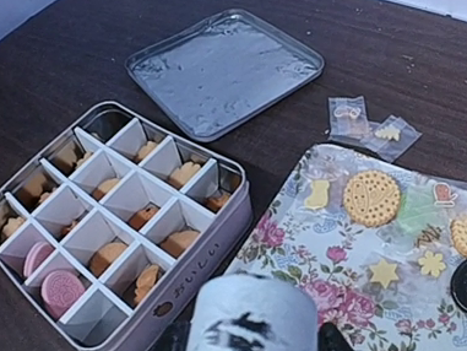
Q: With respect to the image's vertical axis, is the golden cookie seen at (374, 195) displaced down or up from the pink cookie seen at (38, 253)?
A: up
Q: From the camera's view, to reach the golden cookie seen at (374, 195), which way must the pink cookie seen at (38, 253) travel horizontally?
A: right
